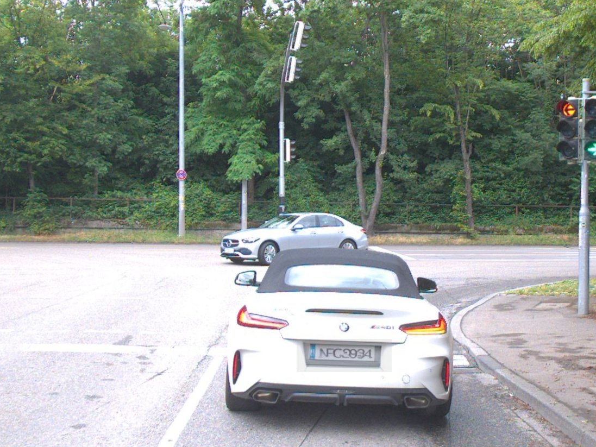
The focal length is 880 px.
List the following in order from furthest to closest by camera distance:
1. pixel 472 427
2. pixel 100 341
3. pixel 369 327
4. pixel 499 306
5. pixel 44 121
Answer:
pixel 44 121, pixel 499 306, pixel 100 341, pixel 472 427, pixel 369 327

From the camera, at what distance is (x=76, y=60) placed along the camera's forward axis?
38.6 m

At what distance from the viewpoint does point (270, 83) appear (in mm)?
37475

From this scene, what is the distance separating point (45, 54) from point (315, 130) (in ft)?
42.5

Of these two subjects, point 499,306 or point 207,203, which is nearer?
point 499,306

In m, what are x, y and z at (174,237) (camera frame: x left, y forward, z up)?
(5.31, 37.94, -0.58)

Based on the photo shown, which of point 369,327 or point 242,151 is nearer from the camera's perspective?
point 369,327

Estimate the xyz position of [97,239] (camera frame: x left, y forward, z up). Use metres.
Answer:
(8.49, 37.58, -0.65)

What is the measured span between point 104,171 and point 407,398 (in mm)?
33898

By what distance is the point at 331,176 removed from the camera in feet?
142

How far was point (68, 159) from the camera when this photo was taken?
38.7m

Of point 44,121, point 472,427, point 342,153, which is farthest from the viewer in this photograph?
point 342,153

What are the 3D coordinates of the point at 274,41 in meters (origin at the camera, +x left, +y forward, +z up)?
(1.19, 44.38, 8.75)

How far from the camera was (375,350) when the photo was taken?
6465 mm

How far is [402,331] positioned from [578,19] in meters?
9.85

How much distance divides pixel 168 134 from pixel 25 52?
25.9 feet

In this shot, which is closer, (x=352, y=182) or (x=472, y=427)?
(x=472, y=427)

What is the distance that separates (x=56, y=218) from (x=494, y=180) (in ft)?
65.2

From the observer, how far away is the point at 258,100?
39.5 m

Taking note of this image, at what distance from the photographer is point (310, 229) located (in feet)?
84.2

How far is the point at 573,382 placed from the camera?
8291mm

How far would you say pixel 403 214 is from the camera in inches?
1560

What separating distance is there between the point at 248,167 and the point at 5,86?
11.2 metres
